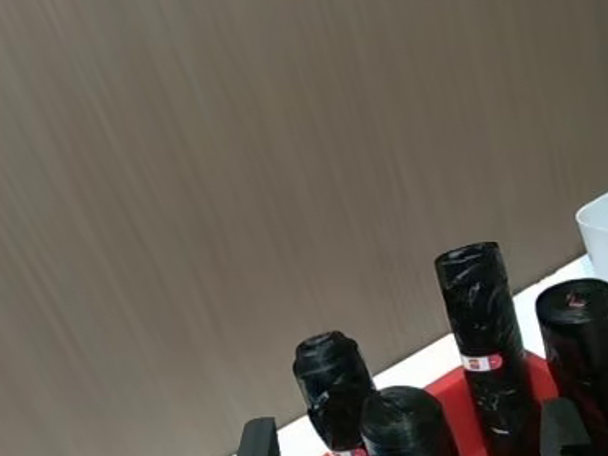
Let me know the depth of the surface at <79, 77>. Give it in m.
I'd estimate 0.500 m.
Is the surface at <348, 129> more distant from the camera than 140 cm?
No
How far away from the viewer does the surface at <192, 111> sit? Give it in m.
The camera is 0.531 m from the surface at <192, 111>.
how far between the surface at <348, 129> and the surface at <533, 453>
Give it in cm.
Looks like 30.9 cm.
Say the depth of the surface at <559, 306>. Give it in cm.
Maybe 33.3 cm.
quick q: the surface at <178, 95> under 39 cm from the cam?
No
